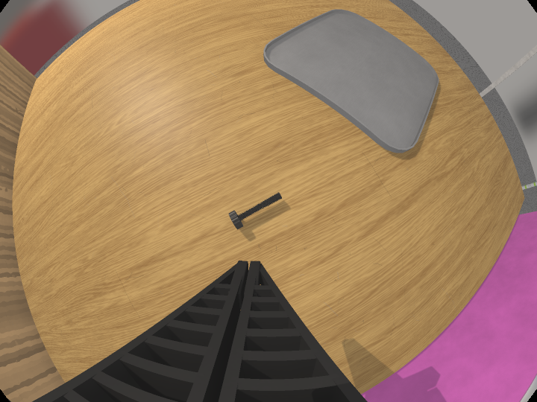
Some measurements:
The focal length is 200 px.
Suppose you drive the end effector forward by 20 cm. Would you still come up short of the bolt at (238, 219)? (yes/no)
no
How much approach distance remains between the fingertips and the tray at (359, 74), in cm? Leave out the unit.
20.0
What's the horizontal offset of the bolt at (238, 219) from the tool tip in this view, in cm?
2.1 to the left
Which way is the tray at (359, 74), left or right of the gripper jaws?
right
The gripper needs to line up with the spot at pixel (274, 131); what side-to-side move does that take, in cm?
1.4 to the right
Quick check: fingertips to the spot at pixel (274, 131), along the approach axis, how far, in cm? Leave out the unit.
15.7
